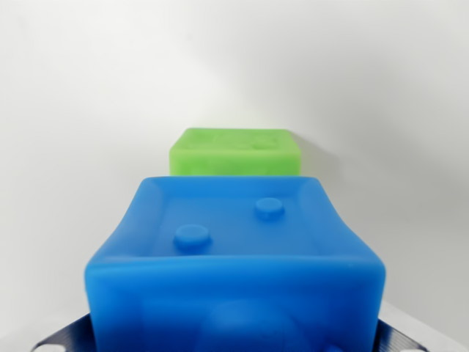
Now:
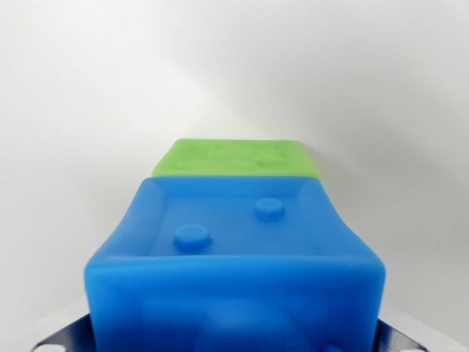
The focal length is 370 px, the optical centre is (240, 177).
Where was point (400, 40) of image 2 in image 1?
[371, 46]
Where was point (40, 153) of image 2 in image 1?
[72, 139]
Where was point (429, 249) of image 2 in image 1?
[399, 222]
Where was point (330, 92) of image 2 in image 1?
[314, 88]
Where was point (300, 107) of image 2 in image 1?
[289, 101]
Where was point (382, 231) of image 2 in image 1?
[359, 206]
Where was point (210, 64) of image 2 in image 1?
[214, 65]
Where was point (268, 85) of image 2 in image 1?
[263, 82]
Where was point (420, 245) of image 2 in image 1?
[391, 218]
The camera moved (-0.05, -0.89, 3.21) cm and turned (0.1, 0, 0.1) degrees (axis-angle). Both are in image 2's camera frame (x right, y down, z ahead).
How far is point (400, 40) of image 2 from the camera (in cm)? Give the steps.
In image 1: (371, 46)
Lens distortion: small
With the camera's turn undone = (371, 46) rotated by (-0.1, 0, -0.1) degrees = (371, 46)
Shift in x = 371 - 400 = -29 px
Pixels from centre = 371 - 240 = 131 px
Depth = (focal length · move right - pixels from centre · move ahead) / shift = (370 · (-0.05) - 131 · 3.21) / (-29) = (-18.5 - 420.51) / (-29) = -439.01 / (-29) = 15.1 cm
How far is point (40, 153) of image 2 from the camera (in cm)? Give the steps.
In image 1: (72, 139)
Lens distortion: small
With the camera's turn undone = (72, 139) rotated by (-0.1, 0, -0.1) degrees = (72, 140)
Shift in x = 72 - 40 = 32 px
Pixels from centre = 72 - 240 = -168 px
Depth = (focal length · move right - pixels from centre · move ahead) / shift = (370 · (-0.05) - (-168) · 3.21) / 32 = (-18.5 - (-539.28)) / 32 = 520.78 / 32 = 16.3 cm
